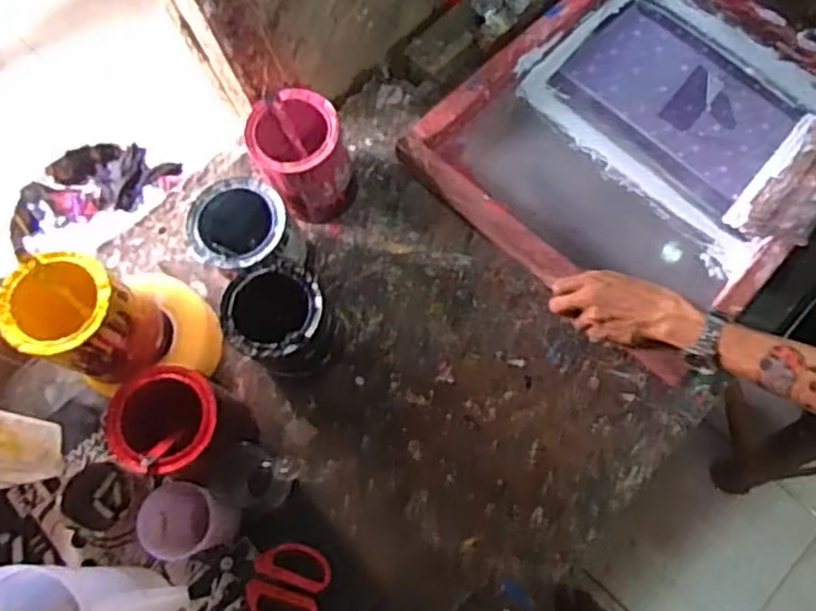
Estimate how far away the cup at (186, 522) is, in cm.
77.5
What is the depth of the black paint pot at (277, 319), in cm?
83.6
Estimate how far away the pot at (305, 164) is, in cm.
89.5
